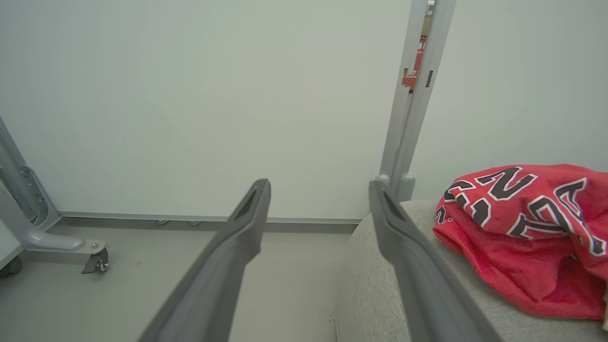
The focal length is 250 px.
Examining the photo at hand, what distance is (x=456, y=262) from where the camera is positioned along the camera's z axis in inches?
10.50

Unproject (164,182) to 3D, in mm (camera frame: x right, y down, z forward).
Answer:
(-394, 33, 699)

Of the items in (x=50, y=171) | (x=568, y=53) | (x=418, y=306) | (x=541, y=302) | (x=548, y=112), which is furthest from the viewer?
(x=50, y=171)

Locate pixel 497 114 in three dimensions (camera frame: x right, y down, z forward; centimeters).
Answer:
(46.7, -13.7, 57.9)

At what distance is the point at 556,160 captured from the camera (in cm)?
62.6

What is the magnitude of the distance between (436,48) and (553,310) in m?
0.508

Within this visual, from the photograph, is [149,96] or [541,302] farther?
[149,96]

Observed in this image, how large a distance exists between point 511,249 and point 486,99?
480 millimetres

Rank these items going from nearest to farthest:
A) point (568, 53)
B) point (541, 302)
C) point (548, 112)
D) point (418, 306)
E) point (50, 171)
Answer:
1. point (418, 306)
2. point (541, 302)
3. point (568, 53)
4. point (548, 112)
5. point (50, 171)

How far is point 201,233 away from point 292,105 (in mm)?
529

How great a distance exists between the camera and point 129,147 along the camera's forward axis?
650 millimetres

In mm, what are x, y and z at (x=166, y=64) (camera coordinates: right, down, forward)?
(-300, -233, 552)

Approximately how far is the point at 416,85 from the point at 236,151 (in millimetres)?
460

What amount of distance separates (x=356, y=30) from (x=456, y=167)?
17.15 inches

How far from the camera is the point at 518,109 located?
570 millimetres

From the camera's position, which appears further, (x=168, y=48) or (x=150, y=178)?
(x=150, y=178)

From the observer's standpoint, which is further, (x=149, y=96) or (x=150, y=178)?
(x=150, y=178)

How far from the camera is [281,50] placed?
53.4cm

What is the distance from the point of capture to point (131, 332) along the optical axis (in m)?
0.533

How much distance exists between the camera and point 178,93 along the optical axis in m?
0.582

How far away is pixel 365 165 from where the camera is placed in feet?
2.153

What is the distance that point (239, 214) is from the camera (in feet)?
0.297

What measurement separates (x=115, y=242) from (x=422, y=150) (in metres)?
0.963
